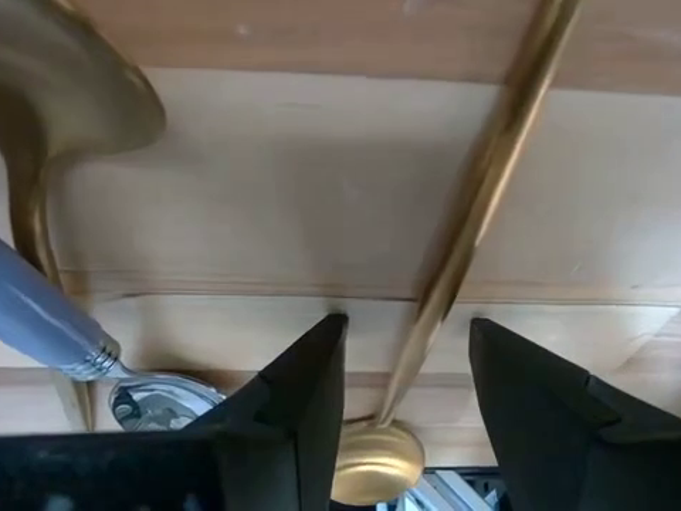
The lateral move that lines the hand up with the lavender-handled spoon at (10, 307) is 2.8in left.
